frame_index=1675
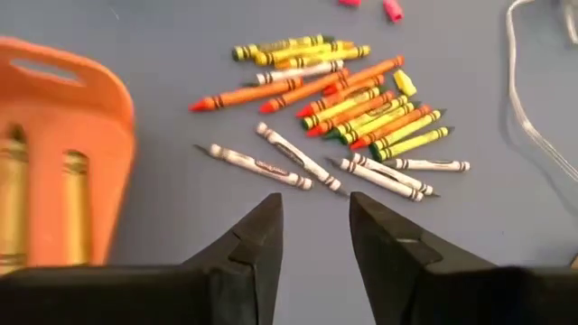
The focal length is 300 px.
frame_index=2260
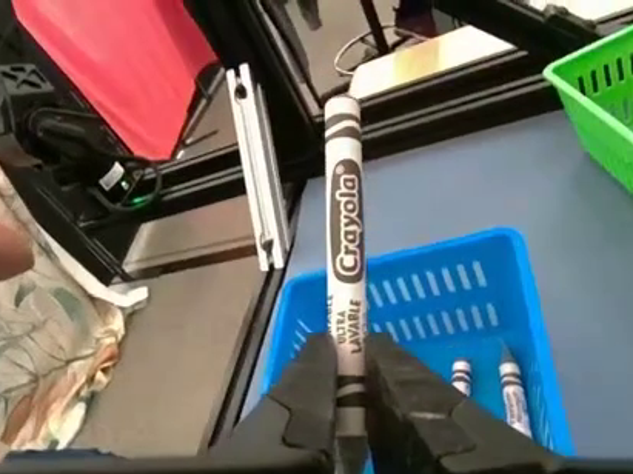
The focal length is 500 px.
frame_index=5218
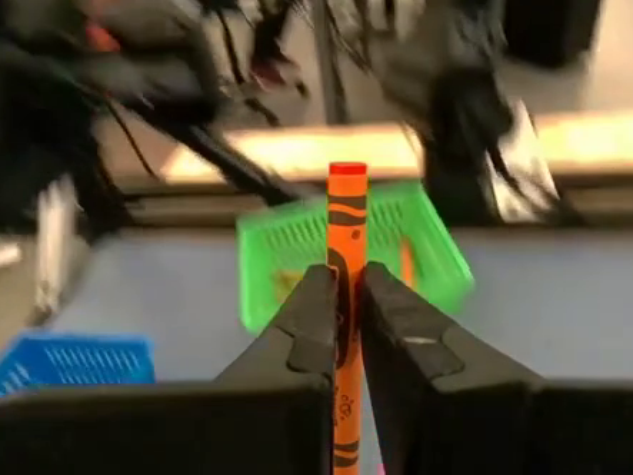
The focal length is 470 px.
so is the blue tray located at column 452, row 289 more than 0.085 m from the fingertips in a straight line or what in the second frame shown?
yes
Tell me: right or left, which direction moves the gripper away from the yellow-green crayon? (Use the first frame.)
left
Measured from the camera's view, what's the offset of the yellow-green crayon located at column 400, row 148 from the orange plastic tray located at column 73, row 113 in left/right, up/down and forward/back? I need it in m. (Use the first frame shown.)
0.236 m right, 0.020 m down, 0.061 m forward
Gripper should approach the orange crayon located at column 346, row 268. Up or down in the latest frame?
up
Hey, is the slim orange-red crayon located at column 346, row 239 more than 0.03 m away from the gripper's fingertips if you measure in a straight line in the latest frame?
no
